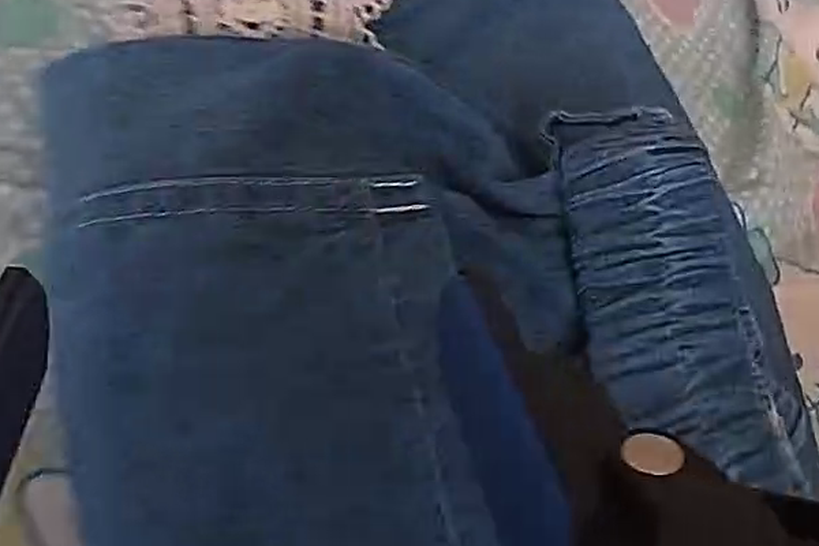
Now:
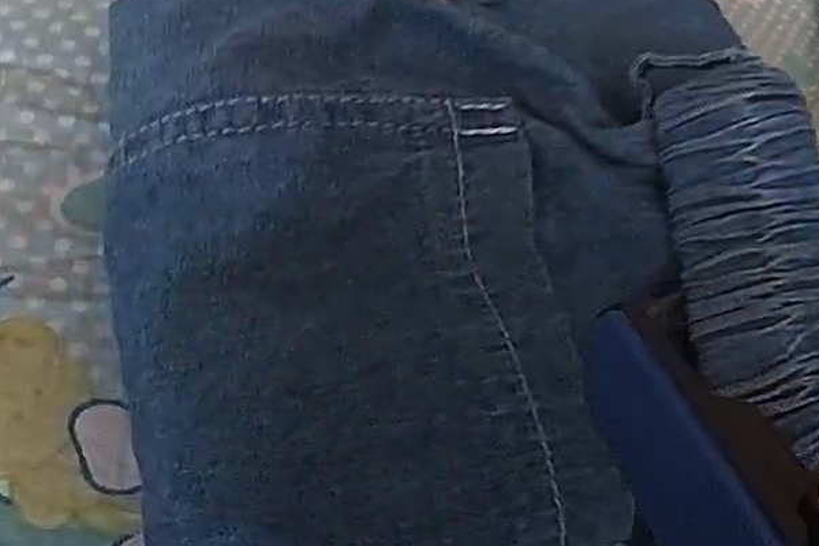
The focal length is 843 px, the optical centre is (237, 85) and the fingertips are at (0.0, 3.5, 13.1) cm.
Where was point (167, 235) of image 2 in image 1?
[102, 315]
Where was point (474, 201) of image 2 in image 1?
[392, 276]
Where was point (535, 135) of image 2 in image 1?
[447, 206]
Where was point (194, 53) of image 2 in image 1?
[124, 130]
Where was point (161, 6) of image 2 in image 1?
[91, 78]
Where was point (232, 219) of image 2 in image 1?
[161, 302]
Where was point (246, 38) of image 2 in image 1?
[173, 115]
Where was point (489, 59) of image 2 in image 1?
[411, 117]
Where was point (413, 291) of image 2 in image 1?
[334, 370]
